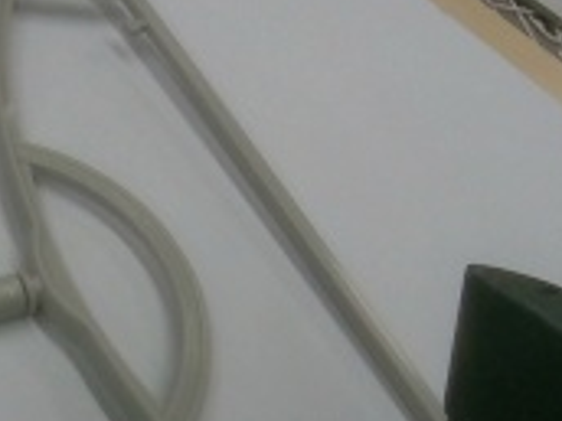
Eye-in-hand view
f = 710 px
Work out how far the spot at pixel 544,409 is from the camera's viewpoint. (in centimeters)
around 8.9 cm

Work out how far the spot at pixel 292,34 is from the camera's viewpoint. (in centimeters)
around 37.5 cm

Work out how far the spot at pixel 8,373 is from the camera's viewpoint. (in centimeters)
around 18.8 cm

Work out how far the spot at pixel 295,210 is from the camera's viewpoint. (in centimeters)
around 27.8 cm

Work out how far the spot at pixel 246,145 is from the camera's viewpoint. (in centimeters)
around 29.3 cm

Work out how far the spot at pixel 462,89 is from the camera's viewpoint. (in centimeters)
around 39.9 cm

